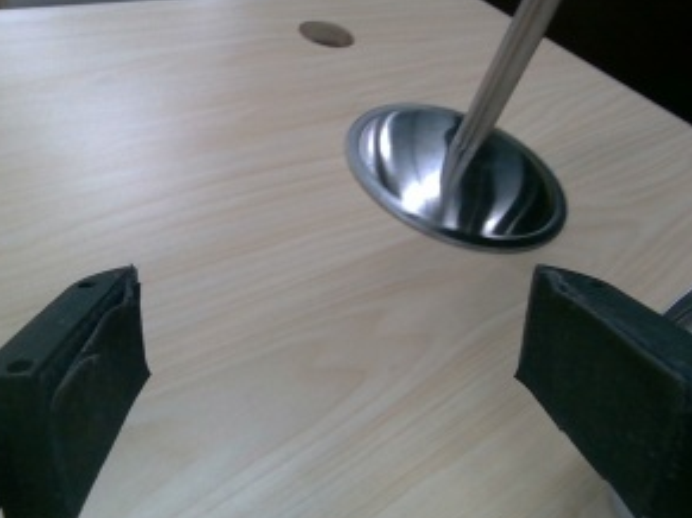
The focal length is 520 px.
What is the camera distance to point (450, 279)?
278 millimetres

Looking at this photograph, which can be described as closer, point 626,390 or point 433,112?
point 626,390

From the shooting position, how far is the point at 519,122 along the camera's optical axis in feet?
1.379

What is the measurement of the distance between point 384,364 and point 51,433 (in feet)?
0.591

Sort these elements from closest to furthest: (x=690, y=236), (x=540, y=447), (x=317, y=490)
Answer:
(x=317, y=490)
(x=540, y=447)
(x=690, y=236)

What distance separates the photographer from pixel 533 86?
0.473 m

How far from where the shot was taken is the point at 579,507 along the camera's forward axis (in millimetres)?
212

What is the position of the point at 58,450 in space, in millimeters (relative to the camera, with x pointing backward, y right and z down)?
(-61, -36, 24)

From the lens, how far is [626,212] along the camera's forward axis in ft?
1.212

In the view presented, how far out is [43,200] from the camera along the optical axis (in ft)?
0.786

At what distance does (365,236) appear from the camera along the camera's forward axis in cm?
28.4

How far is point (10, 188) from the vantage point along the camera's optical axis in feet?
0.781

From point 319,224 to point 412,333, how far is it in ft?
0.255

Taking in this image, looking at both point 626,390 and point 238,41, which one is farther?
point 238,41

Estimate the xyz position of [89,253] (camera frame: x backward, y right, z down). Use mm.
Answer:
(-226, -119, -3)

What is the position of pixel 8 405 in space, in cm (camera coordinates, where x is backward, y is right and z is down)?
(-5.8, -4.1, 1.8)

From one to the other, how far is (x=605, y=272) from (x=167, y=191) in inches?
9.97

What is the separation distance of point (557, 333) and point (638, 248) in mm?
293

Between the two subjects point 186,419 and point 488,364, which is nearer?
point 186,419

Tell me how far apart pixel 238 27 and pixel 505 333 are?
31.9 cm

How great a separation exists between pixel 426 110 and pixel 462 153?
60 mm

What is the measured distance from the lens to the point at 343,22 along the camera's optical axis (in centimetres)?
47.2

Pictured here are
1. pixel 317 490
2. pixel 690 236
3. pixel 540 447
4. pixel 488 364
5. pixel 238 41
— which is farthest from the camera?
pixel 238 41
